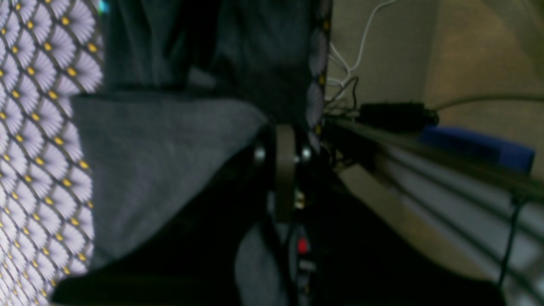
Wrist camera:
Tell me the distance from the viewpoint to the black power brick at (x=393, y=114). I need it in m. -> Estimated at 0.873 m.
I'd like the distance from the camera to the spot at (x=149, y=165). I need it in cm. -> Roughly 15.7 cm.
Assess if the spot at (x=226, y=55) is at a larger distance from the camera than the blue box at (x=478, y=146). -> No
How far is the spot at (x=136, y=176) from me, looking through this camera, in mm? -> The camera is 166 mm from the spot at (x=136, y=176).
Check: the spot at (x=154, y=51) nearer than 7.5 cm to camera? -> No
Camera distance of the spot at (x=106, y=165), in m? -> I'd estimate 0.180 m.
